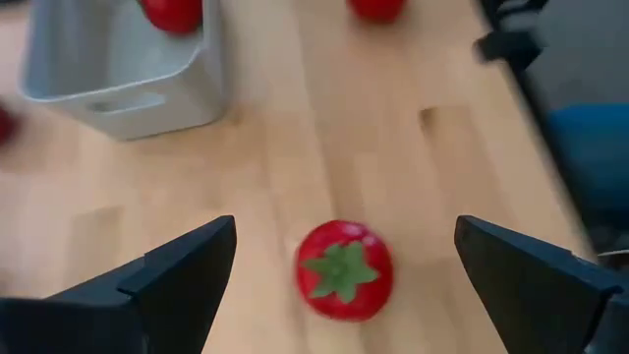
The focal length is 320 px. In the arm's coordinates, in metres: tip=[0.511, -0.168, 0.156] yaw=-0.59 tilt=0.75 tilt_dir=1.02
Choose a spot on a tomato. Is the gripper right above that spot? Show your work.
Tomato: pixel (175, 15)
Spot straight below the gripper: (339, 279)
Offset right in the image ≈ -0.149 m
Offset up in the image ≈ 0.236 m
Image right, in the arm's axes = (cos(yaw), sin(yaw)) = (cos(-0.59), sin(-0.59)) = (0.831, -0.556)
Image up, in the arm's axes = (-sin(yaw), cos(yaw)) = (0.556, 0.831)
Move = offset right × image right + offset up × image up = -0.149 × (0.831, -0.556) + 0.236 × (0.556, 0.831) = (0.007, 0.279) m
Goal = tip + move = (0.511, -0.168) + (0.007, 0.279) = (0.518, 0.111) m
Distance to move = √(0.007² + 0.279²) = 0.279 m
Lined up (within 0.02 m)? 0.279 ≥ 0.02, so no
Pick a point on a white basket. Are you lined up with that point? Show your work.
White basket: pixel (164, 89)
Spot straight below the gripper: (339, 279)
Offset right in the image ≈ -0.128 m
Offset up in the image ≈ 0.131 m
Image right, in the arm's axes = (cos(yaw), sin(yaw)) = (cos(-0.59), sin(-0.59)) = (0.831, -0.556)
Image up, in the arm's axes = (-sin(yaw), cos(yaw)) = (0.556, 0.831)
Move = offset right × image right + offset up × image up = -0.128 × (0.831, -0.556) + 0.131 × (0.556, 0.831) = (-0.034, 0.180) m
Goal = tip + move = (0.511, -0.168) + (-0.034, 0.180) = (0.477, 0.012) m
Distance to move = √((-0.034)² + 0.180²) = 0.183 m
Lined up (within 0.02 m)? 0.183 ≥ 0.02, so no
